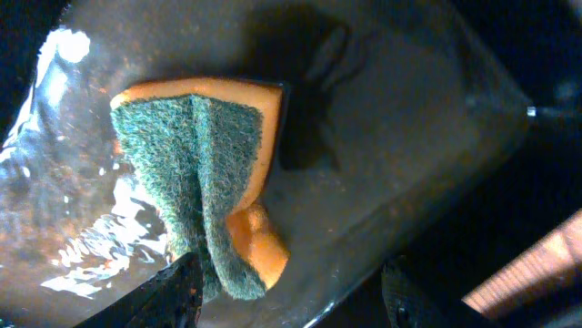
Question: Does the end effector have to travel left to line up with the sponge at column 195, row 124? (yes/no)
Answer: Yes.

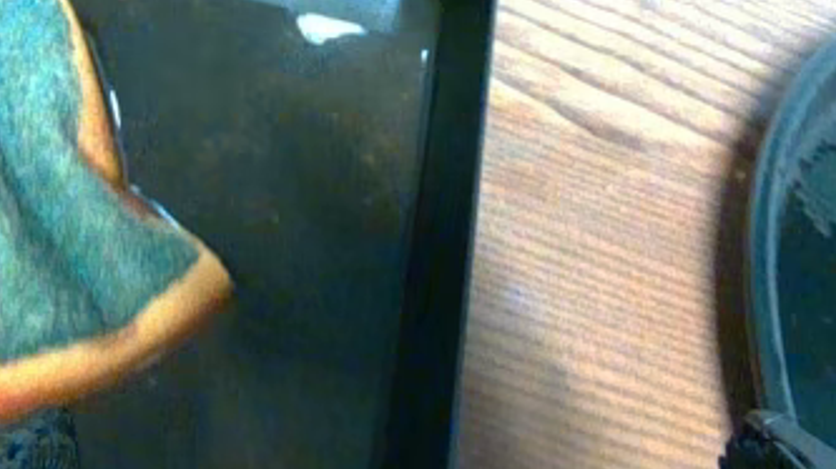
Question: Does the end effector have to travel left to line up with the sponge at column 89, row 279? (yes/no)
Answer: Yes.

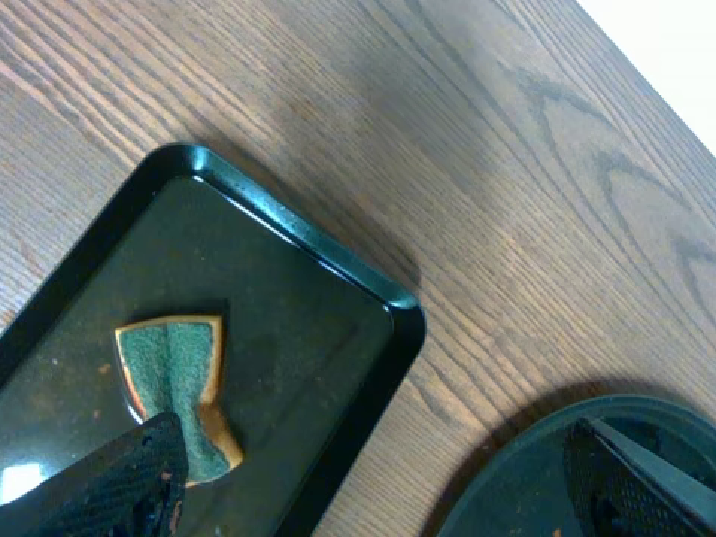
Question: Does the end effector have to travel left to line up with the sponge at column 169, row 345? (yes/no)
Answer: Yes.

